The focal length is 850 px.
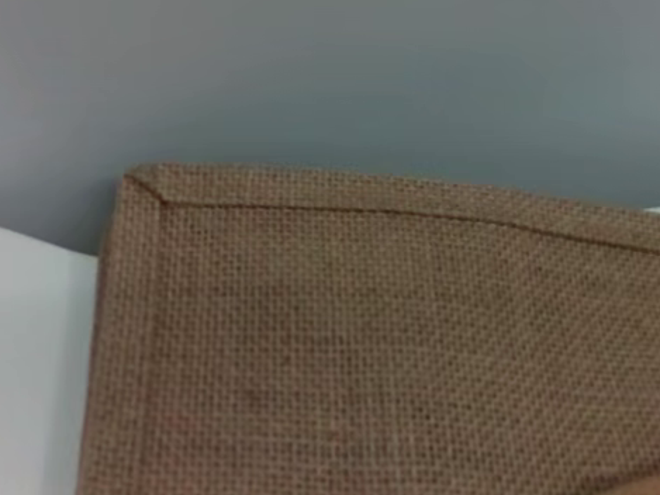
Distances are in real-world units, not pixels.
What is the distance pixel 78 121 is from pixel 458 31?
0.13m

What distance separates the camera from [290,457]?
0.850 ft

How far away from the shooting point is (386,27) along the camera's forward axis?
27.3 cm

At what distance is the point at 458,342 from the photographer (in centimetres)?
29.0

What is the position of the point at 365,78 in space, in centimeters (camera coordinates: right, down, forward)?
(1.2, -5.7, 29.0)

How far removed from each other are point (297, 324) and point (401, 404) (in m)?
0.04

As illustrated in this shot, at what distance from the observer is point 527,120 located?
0.32 metres

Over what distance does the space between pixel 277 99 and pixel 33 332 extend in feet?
0.37

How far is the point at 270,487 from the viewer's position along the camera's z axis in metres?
0.25

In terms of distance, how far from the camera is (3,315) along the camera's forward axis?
0.945ft

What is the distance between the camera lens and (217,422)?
26.2 centimetres

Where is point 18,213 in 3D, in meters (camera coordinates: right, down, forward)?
(-0.117, -0.013, 0.321)

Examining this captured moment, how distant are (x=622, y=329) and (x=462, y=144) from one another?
89 mm

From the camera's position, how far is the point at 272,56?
0.28 meters

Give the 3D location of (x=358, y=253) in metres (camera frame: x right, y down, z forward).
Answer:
(0.010, 0.002, 0.303)

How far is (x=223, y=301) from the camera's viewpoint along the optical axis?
0.28 metres

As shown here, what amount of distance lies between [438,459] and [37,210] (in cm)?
17.3

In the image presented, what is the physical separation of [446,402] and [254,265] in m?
0.08
